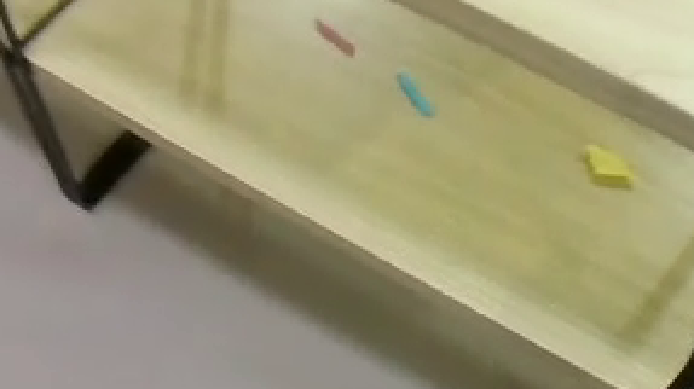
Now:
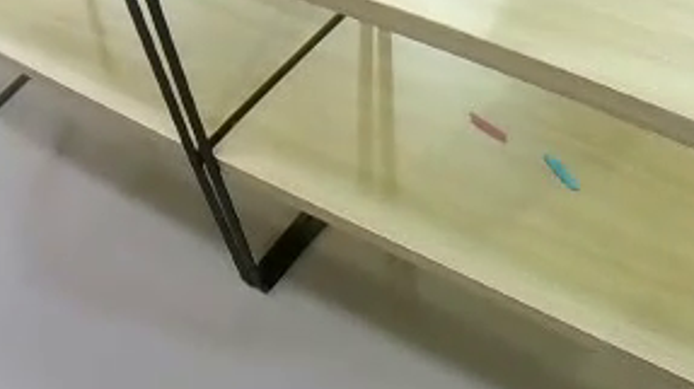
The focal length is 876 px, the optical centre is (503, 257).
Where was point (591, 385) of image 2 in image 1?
[439, 334]
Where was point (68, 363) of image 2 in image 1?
out of view
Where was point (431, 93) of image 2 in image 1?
out of view
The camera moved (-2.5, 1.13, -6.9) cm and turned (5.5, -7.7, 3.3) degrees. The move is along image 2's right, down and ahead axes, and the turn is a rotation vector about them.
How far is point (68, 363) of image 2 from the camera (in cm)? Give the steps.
Match in image 1: out of view, so can't triangulate
Depth ≈ 63.6 cm
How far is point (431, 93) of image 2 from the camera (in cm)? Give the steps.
Match in image 1: out of view, so can't triangulate
Depth ≈ 57.2 cm
